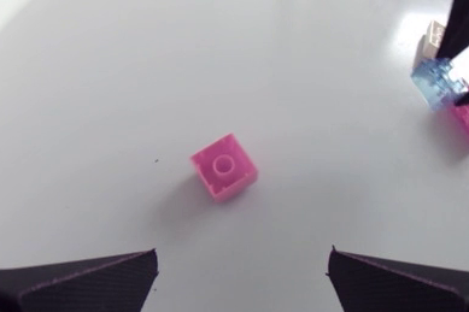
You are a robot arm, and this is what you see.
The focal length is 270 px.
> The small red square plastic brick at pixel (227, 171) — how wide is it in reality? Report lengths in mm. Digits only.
32
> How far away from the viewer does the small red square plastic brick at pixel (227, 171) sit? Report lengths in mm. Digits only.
174
